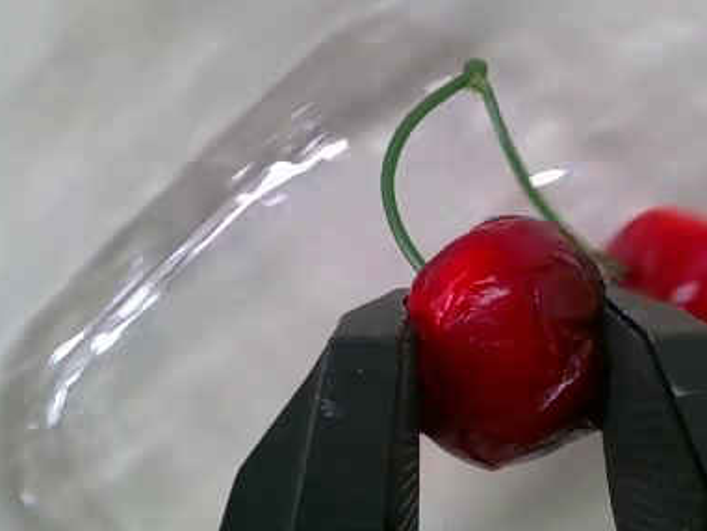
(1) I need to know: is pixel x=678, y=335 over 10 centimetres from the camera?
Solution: no
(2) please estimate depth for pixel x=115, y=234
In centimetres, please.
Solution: It's 15.9 centimetres away.
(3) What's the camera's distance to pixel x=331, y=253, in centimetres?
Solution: That's 15.1 centimetres.
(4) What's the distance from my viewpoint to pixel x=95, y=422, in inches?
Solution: It's about 6.1 inches away.
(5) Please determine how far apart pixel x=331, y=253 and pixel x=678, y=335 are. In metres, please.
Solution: Looks like 0.088 metres.
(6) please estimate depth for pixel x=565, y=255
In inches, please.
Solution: Maybe 3.4 inches.
